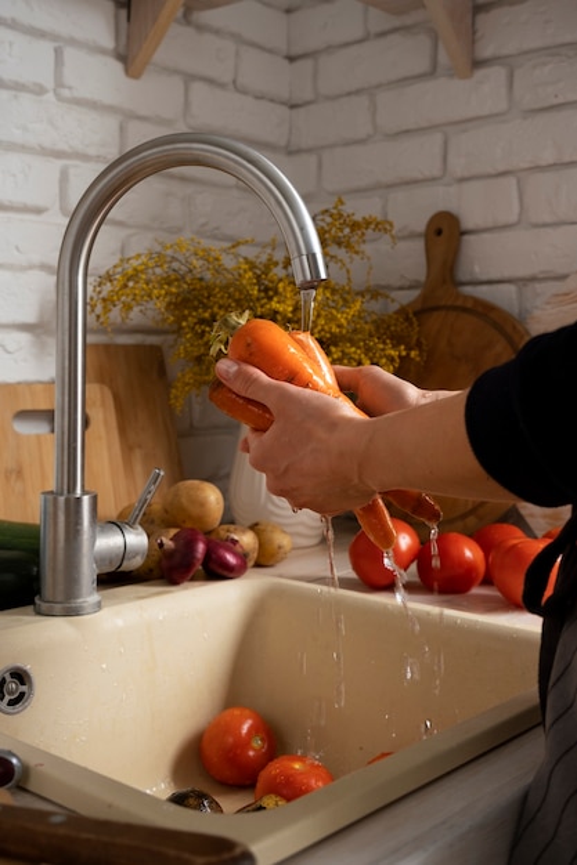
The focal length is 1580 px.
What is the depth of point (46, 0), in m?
1.589
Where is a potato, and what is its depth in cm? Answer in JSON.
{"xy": [194, 505], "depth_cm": 148.6}
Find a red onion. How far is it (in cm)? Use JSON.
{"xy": [181, 554], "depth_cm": 143.0}
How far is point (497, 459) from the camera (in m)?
0.932
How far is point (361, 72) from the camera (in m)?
1.828
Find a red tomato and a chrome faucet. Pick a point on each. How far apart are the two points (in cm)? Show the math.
Red tomato: pixel (237, 746), depth ≈ 132.5 cm
Chrome faucet: pixel (68, 498), depth ≈ 130.6 cm
Gap across the image ≈ 25.2 cm
Depth gap = 132.5 - 130.6 = 1.9 cm
Total distance = sqrt(gap across the image^2 + depth gap^2) = sqrt(25.2^2 + 1.9^2) = 25.3 cm
